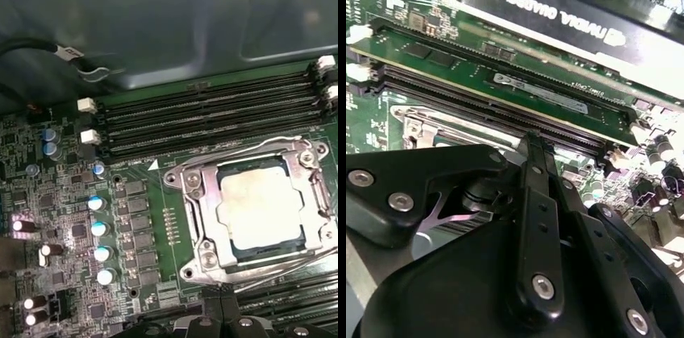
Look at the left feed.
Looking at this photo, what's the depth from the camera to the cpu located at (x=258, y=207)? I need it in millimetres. 177 millimetres
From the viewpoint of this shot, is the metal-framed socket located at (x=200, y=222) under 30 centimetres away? Yes
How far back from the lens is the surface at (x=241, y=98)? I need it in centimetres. 20 centimetres
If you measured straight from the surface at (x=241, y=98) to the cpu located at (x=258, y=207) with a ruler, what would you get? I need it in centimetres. 7 centimetres
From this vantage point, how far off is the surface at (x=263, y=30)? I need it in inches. 7 inches
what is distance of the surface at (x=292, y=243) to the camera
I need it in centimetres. 17 centimetres
